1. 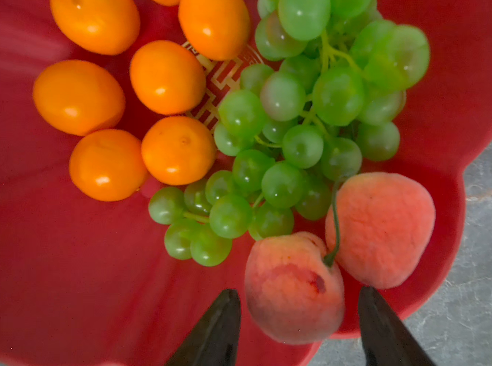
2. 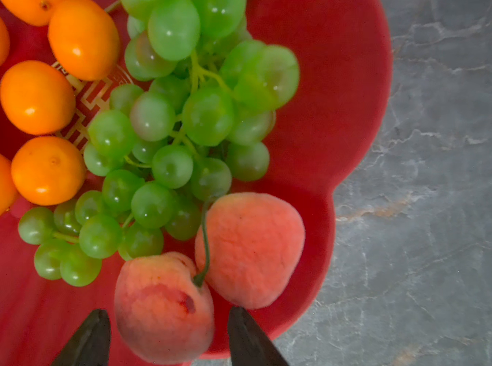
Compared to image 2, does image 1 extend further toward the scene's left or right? Left.
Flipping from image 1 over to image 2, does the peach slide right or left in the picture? Left.
